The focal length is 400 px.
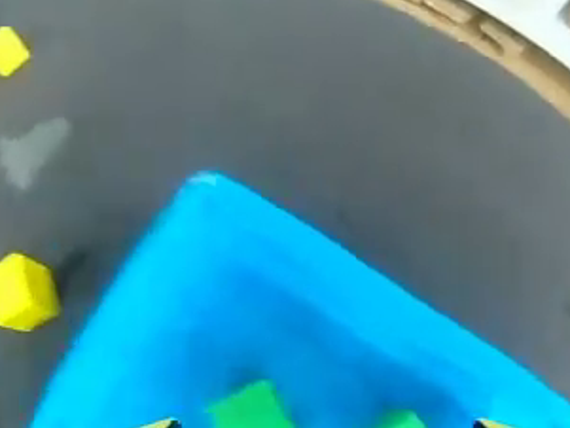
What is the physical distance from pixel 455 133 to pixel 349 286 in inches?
5.80

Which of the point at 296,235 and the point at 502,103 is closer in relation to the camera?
the point at 296,235

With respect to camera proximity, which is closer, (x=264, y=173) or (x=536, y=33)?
(x=264, y=173)

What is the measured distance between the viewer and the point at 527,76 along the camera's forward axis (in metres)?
1.141

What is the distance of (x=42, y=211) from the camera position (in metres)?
0.228

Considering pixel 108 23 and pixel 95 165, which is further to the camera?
pixel 108 23

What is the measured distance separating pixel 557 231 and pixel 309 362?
0.533ft

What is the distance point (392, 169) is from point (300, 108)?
2.63 inches

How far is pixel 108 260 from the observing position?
210 millimetres

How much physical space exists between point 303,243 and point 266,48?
0.182 metres

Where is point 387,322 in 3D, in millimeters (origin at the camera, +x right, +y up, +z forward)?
(36, -38, 134)

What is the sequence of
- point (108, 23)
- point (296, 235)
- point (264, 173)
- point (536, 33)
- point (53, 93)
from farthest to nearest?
point (536, 33) → point (108, 23) → point (53, 93) → point (264, 173) → point (296, 235)

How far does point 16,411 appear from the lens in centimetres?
18.1

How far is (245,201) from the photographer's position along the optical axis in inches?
5.33

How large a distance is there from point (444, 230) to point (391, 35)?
0.150m

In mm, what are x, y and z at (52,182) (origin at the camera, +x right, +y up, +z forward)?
(-156, 27, 236)

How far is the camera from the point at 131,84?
0.259 m

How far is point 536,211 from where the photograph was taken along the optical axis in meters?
0.202

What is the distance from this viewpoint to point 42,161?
24.4 cm

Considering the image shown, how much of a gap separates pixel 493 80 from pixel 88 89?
28.6cm

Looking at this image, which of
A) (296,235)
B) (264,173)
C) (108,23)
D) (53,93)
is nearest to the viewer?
(296,235)

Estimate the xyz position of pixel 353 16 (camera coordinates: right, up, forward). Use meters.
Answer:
(0.044, 0.149, 0.269)

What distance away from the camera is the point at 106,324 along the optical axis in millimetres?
126
